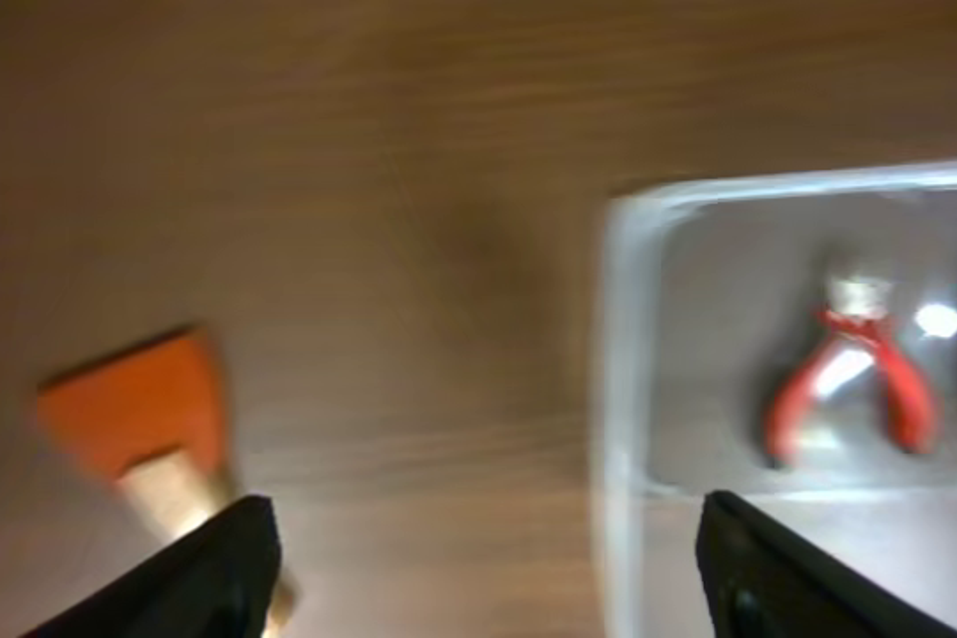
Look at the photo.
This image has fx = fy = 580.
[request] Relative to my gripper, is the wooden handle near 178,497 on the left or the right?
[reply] Left
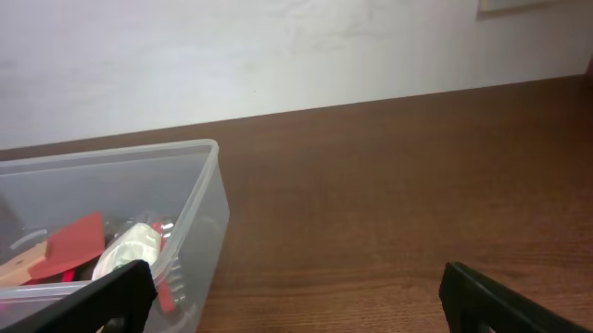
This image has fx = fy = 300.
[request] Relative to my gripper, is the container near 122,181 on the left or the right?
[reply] Left
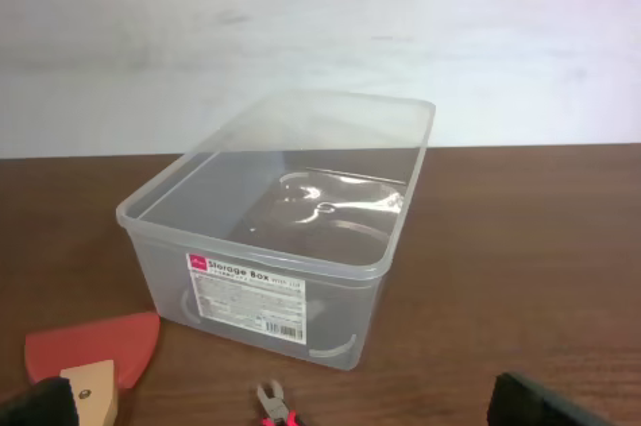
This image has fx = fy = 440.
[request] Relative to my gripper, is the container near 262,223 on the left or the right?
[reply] Left
